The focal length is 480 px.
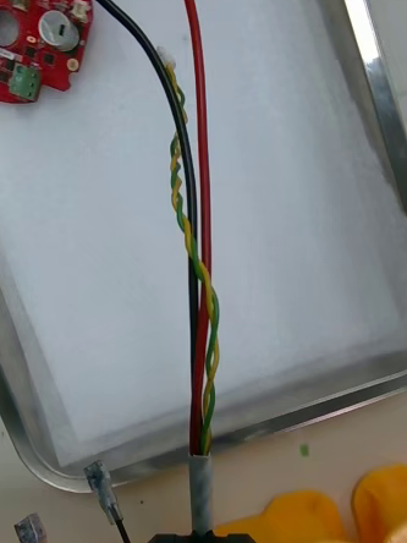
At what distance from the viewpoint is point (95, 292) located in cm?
28.7

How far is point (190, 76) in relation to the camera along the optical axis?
0.917 ft

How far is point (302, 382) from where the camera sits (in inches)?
11.28

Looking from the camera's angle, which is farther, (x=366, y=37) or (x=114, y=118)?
(x=114, y=118)

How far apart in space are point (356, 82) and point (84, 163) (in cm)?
15.8

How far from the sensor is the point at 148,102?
11.02 inches

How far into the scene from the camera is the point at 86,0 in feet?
0.867

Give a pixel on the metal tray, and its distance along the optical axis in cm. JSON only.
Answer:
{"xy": [392, 179], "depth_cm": 26.1}

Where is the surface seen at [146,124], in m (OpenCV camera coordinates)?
(-0.032, -0.083, 0.281)

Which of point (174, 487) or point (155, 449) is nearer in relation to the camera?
point (155, 449)

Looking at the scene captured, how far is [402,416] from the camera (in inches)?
11.75

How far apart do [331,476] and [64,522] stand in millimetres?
178

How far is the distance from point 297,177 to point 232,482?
0.636 ft

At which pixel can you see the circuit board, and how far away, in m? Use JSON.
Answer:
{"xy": [7, 28], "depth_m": 0.272}

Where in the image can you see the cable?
(193, 228)

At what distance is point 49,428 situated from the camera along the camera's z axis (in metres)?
0.291

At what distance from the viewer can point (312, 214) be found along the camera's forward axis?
0.284 meters

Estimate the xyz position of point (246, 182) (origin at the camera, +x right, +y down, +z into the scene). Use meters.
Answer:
(0.025, -0.050, 0.283)

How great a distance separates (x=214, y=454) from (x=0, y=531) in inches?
5.96

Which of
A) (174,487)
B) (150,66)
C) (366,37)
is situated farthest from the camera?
(174,487)
